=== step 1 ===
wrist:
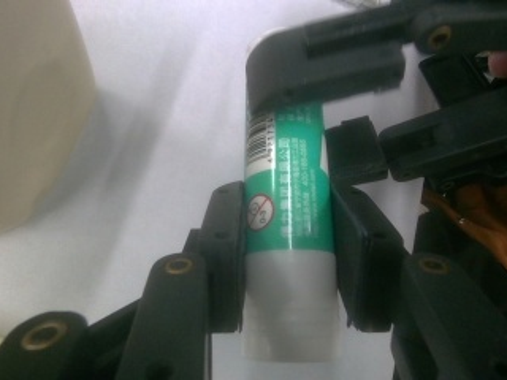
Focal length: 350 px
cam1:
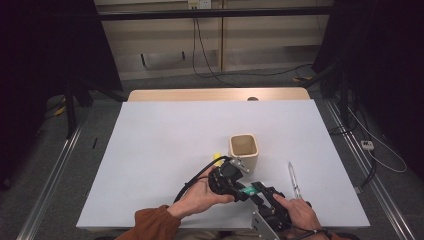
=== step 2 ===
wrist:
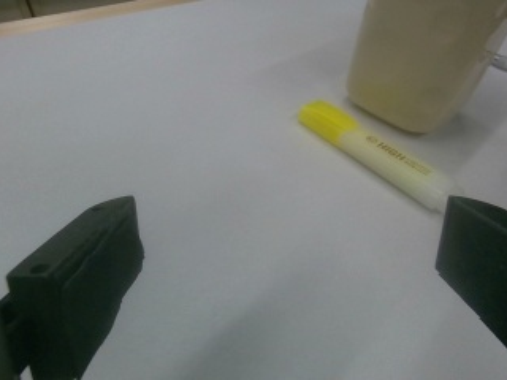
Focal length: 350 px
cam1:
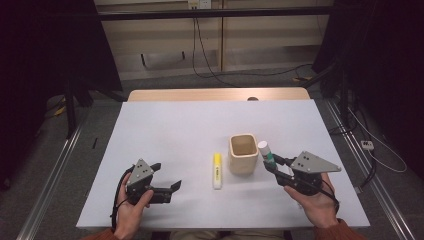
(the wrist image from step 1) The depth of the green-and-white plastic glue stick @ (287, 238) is 78 millimetres.
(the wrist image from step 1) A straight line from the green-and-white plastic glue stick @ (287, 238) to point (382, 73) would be 49 millimetres long.
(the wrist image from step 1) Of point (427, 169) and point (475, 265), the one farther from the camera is point (475, 265).
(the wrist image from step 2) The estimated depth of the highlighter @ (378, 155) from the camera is 219 millimetres.
